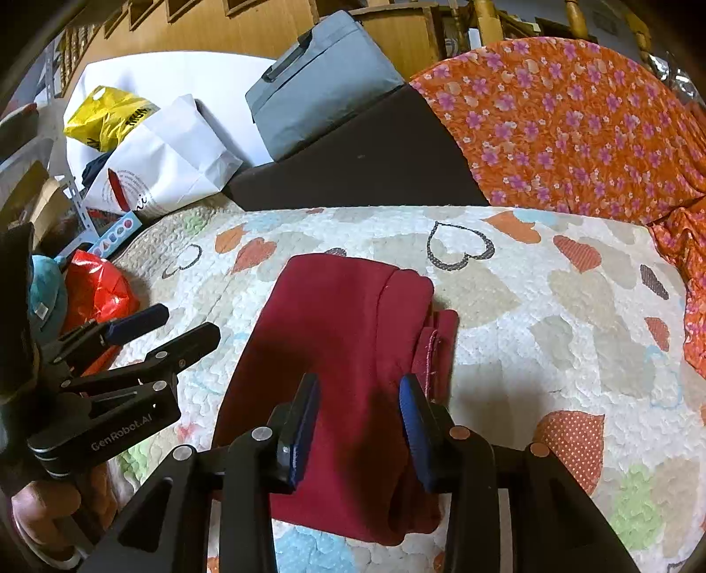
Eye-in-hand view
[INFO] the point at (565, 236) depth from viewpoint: 35 centimetres
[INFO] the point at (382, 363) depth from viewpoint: 20 centimetres
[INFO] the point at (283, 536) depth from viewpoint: 16 centimetres
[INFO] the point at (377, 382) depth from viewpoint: 19 centimetres
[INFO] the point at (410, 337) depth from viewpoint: 21 centimetres
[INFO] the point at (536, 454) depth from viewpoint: 6 centimetres
